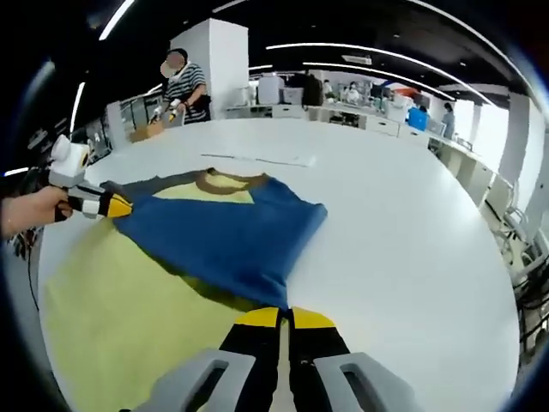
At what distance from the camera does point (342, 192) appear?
About 26.2cm.

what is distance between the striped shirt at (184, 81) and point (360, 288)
About 179.9cm.

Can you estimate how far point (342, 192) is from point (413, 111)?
About 224.4cm.

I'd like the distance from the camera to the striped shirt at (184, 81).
About 105.2cm.

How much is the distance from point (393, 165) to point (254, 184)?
About 33.4cm.

